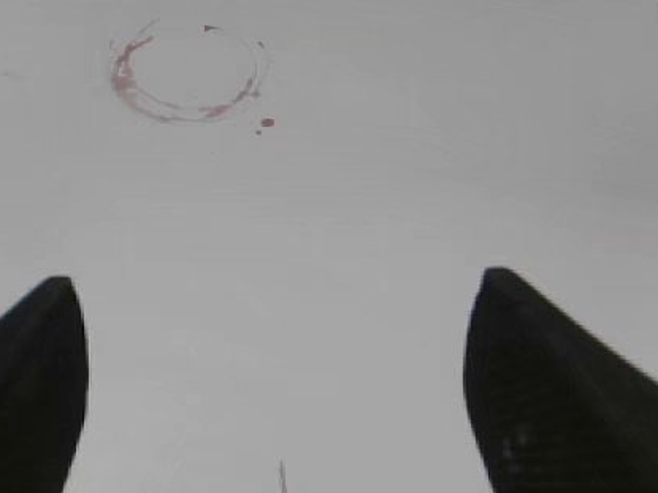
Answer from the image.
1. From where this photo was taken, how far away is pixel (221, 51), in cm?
I'd say 45.1 centimeters.
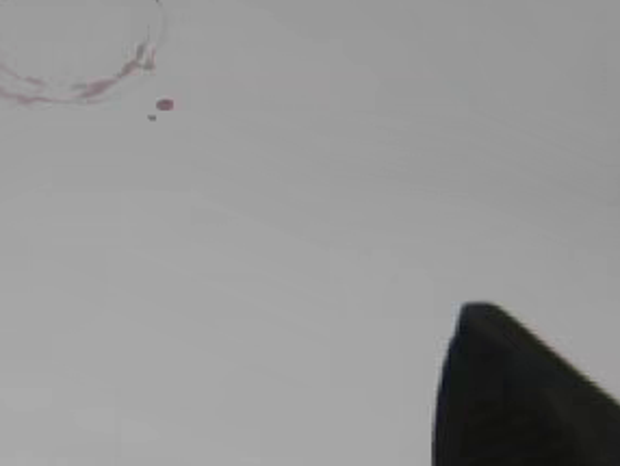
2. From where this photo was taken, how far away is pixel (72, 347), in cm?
I'd say 35.5 centimeters.
